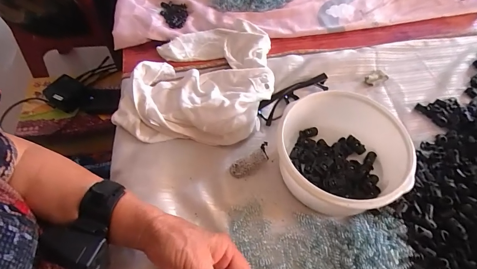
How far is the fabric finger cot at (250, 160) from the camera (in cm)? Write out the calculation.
Endpoints: (229, 171), (267, 144)
Actual span ≈ 6.5 cm
Span in pixels = sqrt((267 - 229)^2 + (171 - 144)^2) = 47 px
Focal length ≈ 300 px
Depth = focal length * actual span / span in pixels = 300 * 6.5 / 47 = 41.5 cm
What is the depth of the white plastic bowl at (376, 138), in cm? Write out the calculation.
Endpoints: (278, 153), (416, 154)
Actual span ≈ 17.7 cm
Span in pixels = sqrt((416 - 278)^2 + (154 - 153)^2) = 138 px
Depth = focal length * actual span / span in pixels = 300 * 17.7 / 138 = 38.5 cm
